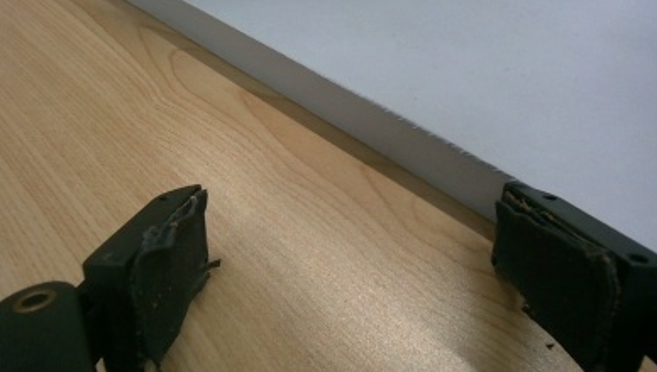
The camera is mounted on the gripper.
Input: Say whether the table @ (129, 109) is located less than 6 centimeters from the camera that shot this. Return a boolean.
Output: false
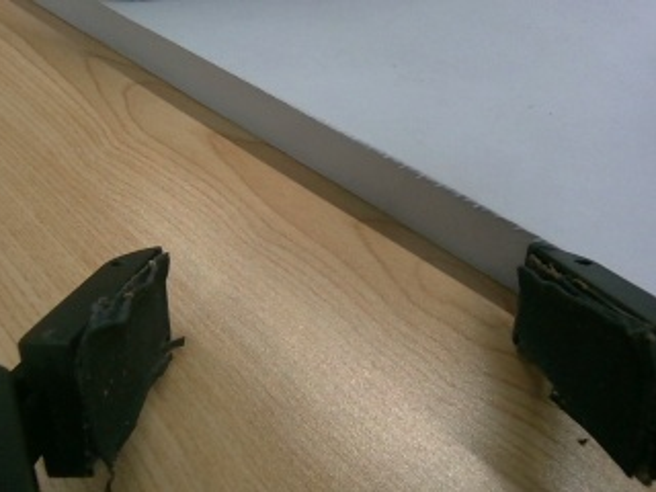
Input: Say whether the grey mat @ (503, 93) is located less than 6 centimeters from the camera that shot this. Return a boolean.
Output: false
